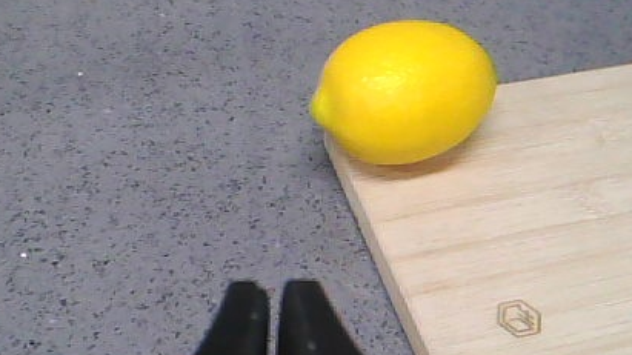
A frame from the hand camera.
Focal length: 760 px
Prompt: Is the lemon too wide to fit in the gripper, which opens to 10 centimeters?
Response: No

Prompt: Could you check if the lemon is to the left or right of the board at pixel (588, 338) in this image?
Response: Left

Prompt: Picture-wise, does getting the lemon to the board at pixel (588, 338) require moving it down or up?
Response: Down

